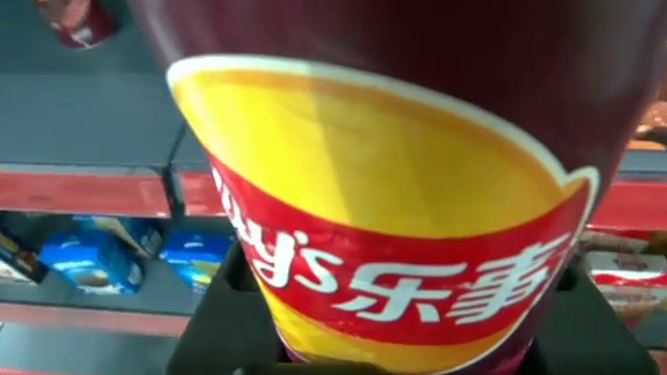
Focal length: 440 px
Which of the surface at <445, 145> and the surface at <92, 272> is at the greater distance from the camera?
The surface at <92, 272>, I'd say.
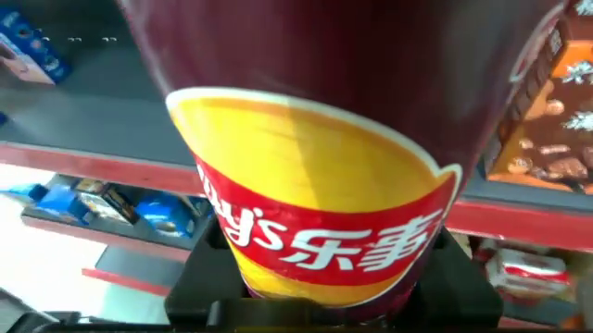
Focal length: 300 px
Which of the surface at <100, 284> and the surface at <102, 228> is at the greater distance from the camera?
The surface at <100, 284>, I'd say.
